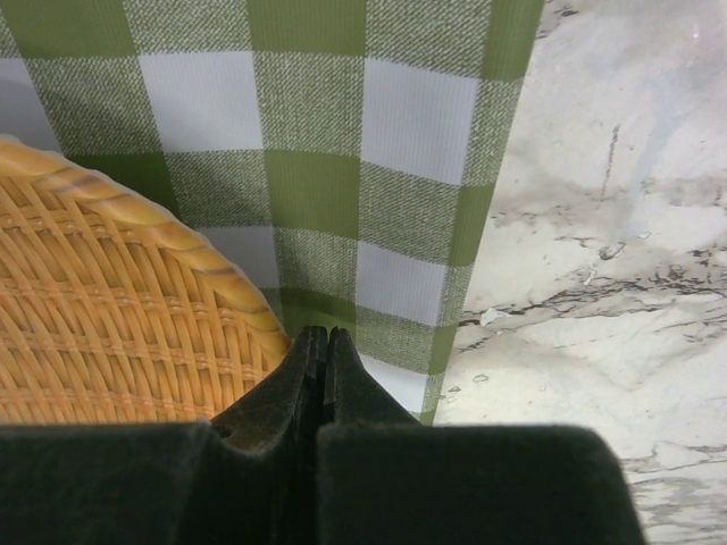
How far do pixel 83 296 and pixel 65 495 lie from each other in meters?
0.12

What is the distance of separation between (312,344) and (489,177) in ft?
0.19

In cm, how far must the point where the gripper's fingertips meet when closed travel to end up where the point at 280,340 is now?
1.7

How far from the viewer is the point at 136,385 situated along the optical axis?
16.3cm

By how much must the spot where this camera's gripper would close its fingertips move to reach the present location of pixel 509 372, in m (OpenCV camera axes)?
(0.068, 0.020, 0.049)

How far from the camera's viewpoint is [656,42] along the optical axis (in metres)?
0.11

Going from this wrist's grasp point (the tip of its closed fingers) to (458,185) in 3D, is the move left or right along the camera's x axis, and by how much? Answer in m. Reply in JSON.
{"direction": "right", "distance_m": 0.031}

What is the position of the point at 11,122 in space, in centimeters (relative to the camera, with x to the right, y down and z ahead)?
(-8.4, -3.6, 11.3)

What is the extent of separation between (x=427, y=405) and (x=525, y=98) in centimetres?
10.6

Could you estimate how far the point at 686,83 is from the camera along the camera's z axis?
0.395ft

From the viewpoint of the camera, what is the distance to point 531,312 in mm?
174

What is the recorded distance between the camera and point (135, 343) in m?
0.15

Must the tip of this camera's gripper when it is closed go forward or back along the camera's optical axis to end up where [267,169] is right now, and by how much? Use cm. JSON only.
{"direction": "back", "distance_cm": 2.3}

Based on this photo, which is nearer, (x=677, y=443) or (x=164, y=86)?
(x=164, y=86)

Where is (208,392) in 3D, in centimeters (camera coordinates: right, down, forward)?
(-5.2, 4.0, 16.2)

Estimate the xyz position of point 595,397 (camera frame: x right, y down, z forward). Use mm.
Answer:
(100, 54, 214)

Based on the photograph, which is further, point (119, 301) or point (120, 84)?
point (119, 301)

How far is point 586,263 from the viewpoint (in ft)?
0.52

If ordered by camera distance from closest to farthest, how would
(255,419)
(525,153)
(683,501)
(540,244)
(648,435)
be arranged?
1. (255,419)
2. (525,153)
3. (540,244)
4. (648,435)
5. (683,501)

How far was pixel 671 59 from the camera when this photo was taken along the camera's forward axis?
0.12 metres

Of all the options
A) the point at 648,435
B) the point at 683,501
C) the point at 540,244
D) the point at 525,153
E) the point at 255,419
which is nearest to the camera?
the point at 255,419

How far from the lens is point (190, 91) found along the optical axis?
111 millimetres

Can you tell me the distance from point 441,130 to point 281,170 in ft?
0.14

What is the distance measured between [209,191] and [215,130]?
1.8 cm

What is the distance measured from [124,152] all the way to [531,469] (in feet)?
0.40

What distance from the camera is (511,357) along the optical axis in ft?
0.63

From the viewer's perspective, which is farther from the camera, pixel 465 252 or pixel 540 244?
pixel 540 244
